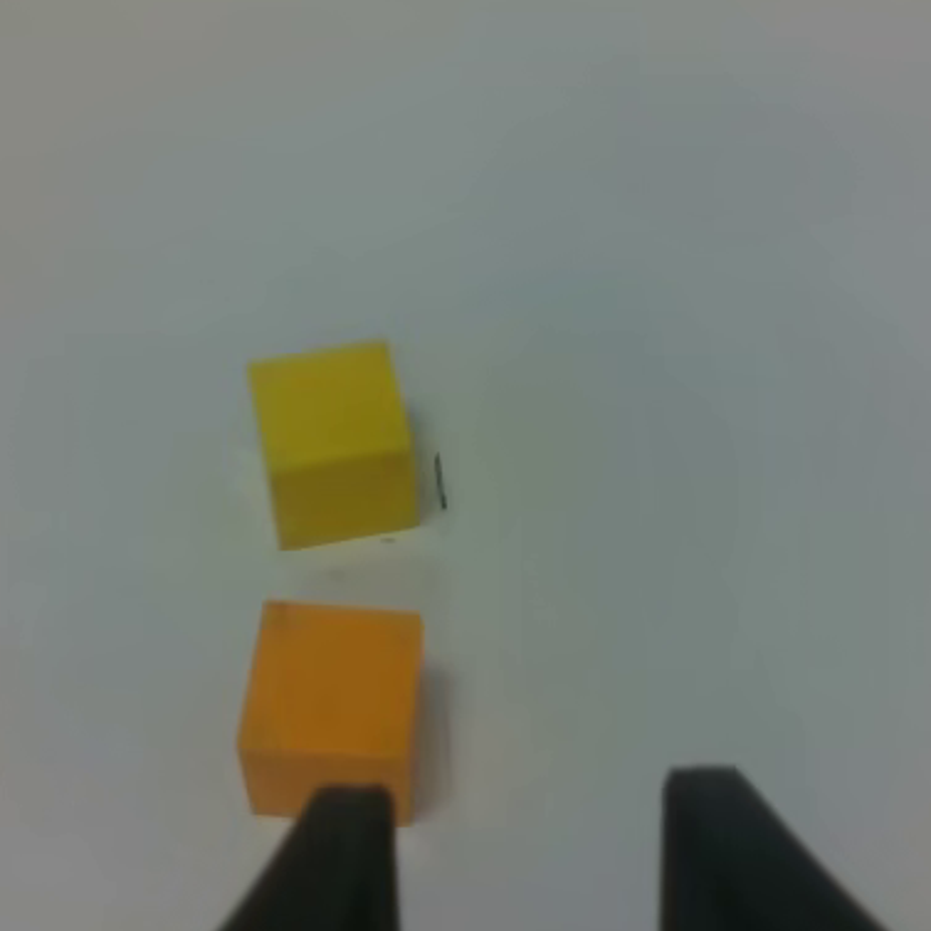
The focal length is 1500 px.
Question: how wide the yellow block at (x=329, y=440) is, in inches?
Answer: roughly 1.6 in

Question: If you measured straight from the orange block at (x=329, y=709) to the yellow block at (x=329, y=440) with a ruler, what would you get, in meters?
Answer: It's about 0.081 m.

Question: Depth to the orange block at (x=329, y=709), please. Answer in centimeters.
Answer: 36.1 cm or so.

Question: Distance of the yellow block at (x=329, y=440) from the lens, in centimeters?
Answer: About 40.9 cm from the camera.

